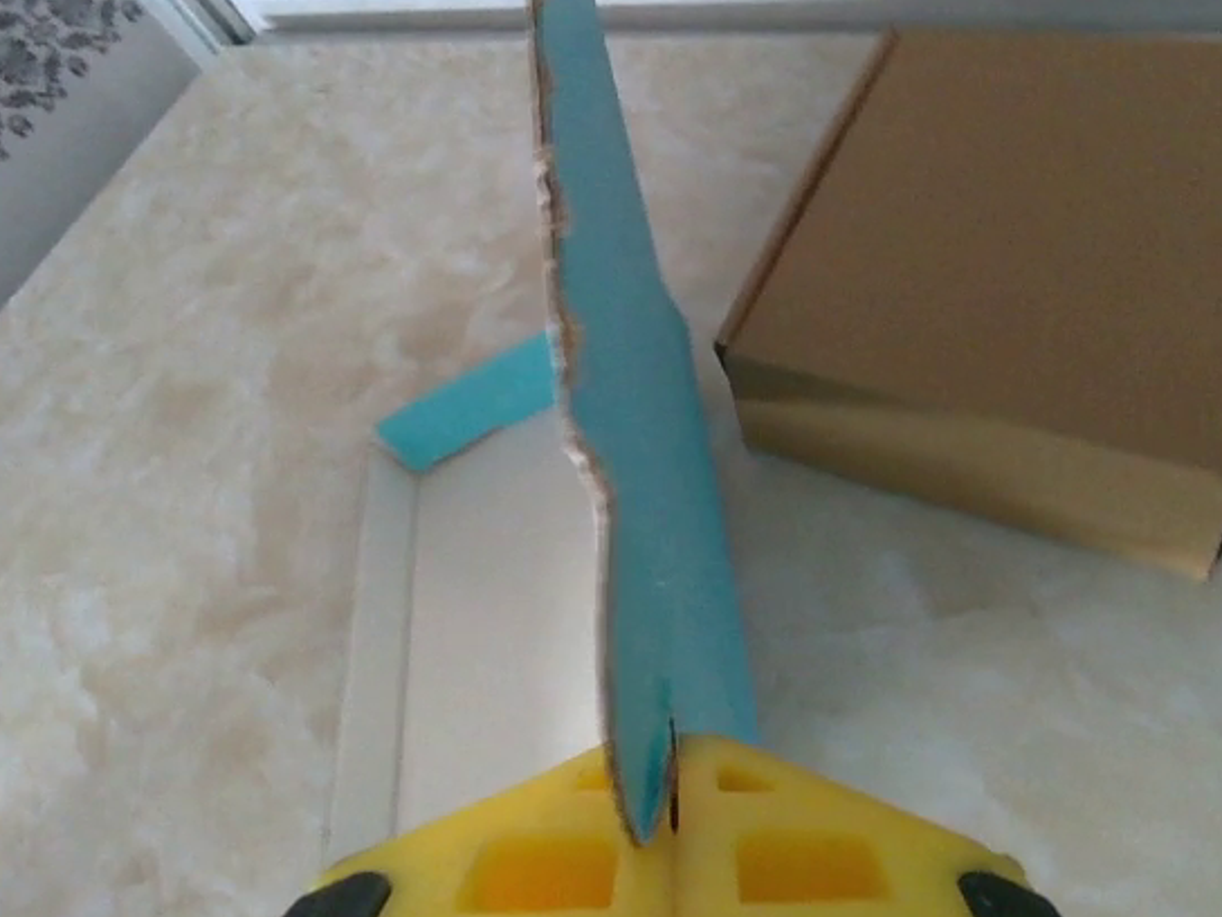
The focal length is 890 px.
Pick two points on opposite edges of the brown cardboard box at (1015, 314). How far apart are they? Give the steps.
Real size ~ 16.5 cm
Endpoints: (960, 507), (1096, 36)
Size in the image = sqrt((1096 - 960)**2 + (507 - 36)**2) = 490 px
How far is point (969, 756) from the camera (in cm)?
24.5
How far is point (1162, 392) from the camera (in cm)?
22.6
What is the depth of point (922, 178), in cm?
28.8
